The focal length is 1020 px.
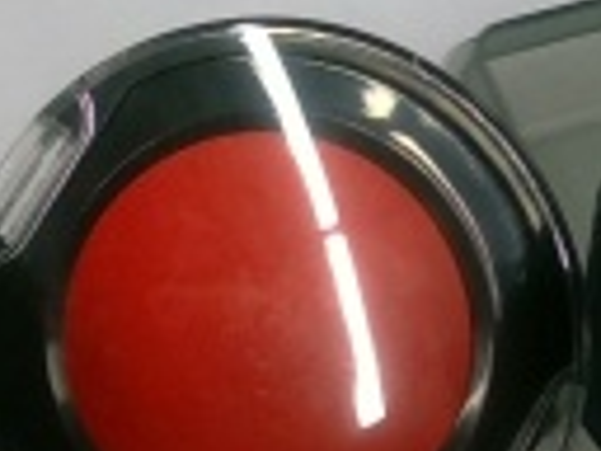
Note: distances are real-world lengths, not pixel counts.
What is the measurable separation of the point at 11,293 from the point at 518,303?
0.044 m

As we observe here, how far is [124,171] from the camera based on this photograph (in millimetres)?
89

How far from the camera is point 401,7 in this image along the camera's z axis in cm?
19.6

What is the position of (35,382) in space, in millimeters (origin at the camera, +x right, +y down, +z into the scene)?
(-23, 14, 87)

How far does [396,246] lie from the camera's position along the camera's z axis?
9.1cm

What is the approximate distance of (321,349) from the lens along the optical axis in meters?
0.089

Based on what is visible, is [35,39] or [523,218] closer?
[523,218]

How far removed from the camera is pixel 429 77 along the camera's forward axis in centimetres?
9.3

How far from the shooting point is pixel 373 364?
89mm

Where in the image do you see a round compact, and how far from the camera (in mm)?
(269, 335), 88 mm

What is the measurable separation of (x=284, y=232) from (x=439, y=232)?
14 millimetres

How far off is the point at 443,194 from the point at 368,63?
1.3cm

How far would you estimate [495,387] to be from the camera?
0.295 ft

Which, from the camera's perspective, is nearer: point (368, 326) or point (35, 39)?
point (368, 326)

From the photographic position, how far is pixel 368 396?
8.9 centimetres

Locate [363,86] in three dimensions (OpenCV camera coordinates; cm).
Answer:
(0.5, -1.2, 9.2)
